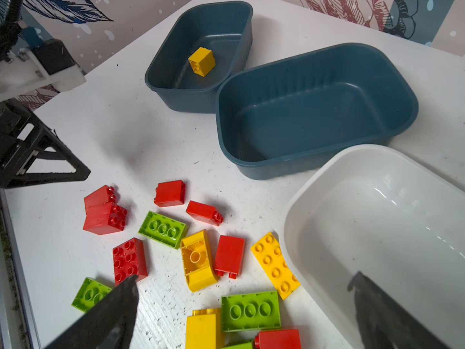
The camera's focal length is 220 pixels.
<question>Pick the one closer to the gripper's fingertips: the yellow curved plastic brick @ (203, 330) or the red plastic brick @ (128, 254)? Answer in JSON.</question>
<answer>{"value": "yellow curved plastic brick"}</answer>
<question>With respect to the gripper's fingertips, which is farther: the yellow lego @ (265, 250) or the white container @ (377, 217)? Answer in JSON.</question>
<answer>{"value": "white container"}</answer>
